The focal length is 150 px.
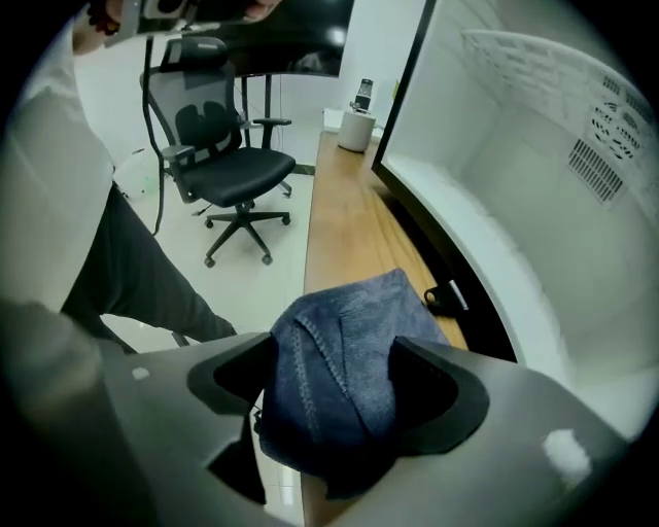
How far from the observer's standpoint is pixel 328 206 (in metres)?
0.19

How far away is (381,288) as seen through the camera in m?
0.11

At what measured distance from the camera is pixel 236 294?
82.6cm

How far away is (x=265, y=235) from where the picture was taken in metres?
1.08

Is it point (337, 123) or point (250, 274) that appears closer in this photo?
point (337, 123)

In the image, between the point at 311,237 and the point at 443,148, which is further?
the point at 443,148

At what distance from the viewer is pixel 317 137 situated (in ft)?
4.21

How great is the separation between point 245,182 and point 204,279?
2.314 ft

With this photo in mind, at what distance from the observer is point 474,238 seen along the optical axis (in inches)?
4.70

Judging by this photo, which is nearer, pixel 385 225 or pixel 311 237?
pixel 311 237

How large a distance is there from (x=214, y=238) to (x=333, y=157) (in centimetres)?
113.9

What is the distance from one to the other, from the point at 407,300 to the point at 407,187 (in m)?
0.13

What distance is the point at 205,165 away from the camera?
0.60 meters

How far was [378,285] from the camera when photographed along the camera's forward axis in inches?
4.33

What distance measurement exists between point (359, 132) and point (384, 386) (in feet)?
1.47

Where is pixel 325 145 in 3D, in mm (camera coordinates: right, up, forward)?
(-18, 289, 339)

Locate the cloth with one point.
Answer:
[341,360]

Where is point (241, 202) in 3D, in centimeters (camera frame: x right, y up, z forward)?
(-37.7, 24.0, 56.5)
